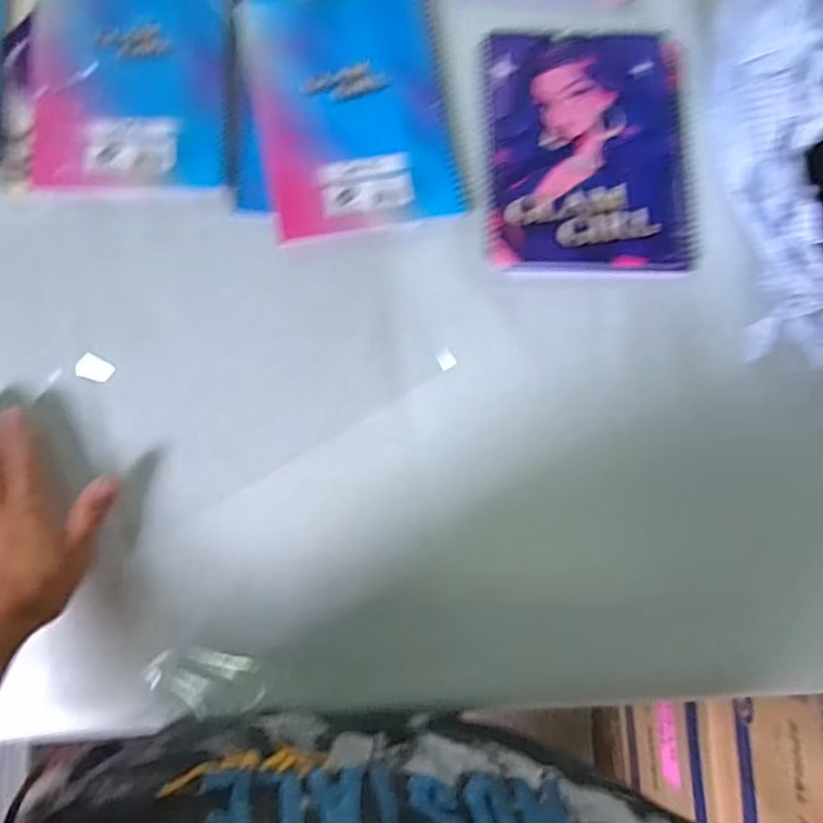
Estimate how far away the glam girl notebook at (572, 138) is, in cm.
52.3
